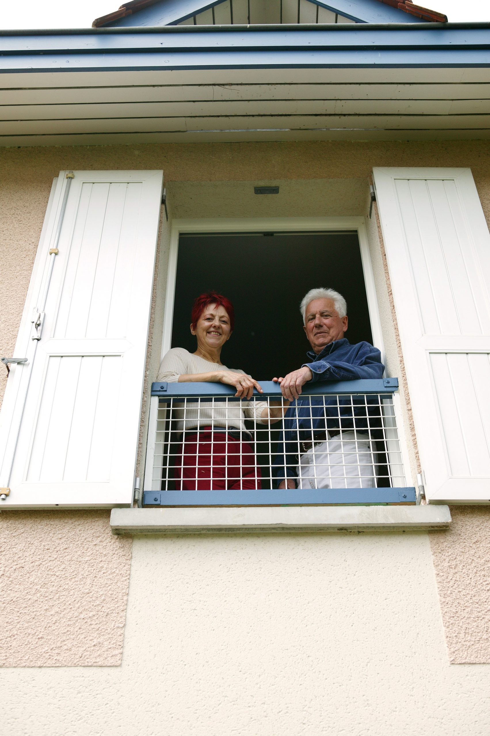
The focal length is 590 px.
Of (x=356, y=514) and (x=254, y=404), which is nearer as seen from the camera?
(x=356, y=514)

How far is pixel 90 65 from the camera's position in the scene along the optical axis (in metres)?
3.17

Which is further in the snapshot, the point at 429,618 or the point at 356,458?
the point at 356,458

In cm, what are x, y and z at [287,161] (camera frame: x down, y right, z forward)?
(-130, 27, 368)

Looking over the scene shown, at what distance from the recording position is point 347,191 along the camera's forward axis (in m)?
3.74

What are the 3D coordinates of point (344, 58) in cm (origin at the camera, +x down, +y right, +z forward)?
(-169, 54, 319)

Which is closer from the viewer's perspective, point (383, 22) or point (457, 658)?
point (457, 658)

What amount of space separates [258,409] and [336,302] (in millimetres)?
1020

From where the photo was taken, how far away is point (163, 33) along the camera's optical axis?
3262mm

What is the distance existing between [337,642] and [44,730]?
1095 mm

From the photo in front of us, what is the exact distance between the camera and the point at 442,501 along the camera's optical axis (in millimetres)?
2496

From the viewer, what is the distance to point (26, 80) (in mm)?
3271

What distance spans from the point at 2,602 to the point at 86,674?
17.9 inches

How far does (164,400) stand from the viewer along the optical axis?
9.83 feet

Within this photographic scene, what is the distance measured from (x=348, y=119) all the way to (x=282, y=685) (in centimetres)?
309

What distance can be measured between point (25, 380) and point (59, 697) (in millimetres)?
1367

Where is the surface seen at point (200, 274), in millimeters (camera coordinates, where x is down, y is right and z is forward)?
(-843, -400, 5254)

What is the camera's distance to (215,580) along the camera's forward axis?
2.36 meters

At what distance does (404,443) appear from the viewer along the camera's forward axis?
279 cm

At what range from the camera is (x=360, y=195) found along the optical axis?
378cm

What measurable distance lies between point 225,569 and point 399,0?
3.30 meters
